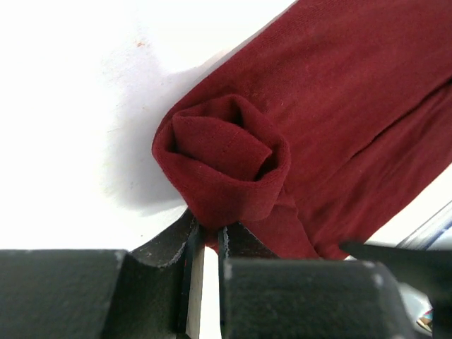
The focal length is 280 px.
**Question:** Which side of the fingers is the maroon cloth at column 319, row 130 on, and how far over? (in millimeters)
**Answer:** right: 62 millimeters

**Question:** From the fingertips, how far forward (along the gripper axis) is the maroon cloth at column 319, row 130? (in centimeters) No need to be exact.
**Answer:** 4 centimeters

